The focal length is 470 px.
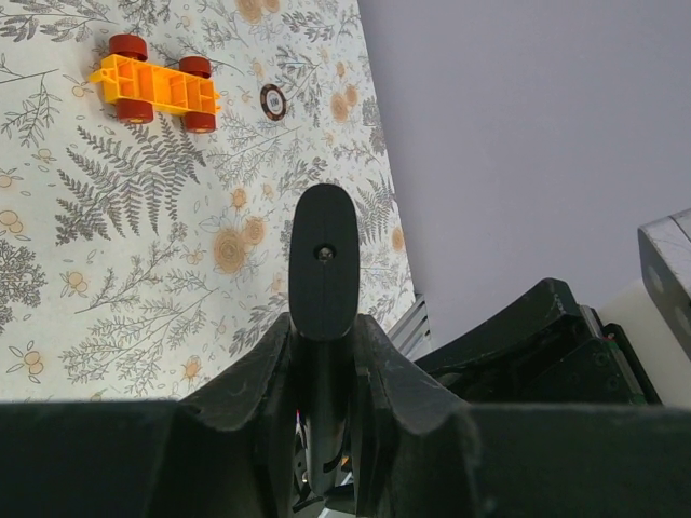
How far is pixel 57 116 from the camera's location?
0.329 m

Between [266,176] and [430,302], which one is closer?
[266,176]

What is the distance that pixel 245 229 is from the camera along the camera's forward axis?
48.4 centimetres

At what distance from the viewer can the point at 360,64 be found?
68.5 cm

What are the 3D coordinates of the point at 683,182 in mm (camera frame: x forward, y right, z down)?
(588, 427, -96)

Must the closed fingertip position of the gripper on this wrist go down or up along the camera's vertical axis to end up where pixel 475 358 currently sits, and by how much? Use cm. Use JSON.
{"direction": "down", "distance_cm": 2.3}

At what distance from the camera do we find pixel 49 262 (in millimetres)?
322

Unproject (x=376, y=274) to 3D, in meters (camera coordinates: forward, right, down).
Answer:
(0.708, 0.046, 0.024)

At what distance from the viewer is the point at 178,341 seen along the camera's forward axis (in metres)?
0.411

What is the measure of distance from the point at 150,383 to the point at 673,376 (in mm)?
363

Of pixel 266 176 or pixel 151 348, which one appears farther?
pixel 266 176

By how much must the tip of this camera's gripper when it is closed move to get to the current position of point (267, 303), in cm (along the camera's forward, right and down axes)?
(35.9, -8.1, 2.9)

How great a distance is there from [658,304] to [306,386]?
14.5 centimetres

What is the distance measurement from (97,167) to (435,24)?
520 millimetres

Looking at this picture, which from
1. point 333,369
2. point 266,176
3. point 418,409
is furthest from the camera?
point 266,176

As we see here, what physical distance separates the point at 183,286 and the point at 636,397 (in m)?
0.354

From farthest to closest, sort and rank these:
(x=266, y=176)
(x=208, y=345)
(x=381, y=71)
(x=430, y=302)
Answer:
(x=430, y=302) → (x=381, y=71) → (x=266, y=176) → (x=208, y=345)

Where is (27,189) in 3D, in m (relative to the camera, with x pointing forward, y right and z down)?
(0.311, -0.218, -0.048)

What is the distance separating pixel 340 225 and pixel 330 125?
0.543 m

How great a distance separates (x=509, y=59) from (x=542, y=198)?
0.199m

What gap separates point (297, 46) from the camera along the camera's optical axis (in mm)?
562

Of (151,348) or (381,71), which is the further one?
(381,71)

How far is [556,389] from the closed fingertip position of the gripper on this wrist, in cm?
11.2

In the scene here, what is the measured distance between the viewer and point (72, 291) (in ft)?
1.098

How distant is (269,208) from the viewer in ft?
1.687

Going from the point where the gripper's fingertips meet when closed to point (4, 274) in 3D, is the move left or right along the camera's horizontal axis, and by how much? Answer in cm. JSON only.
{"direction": "left", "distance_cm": 21.9}

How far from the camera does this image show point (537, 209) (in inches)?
27.21
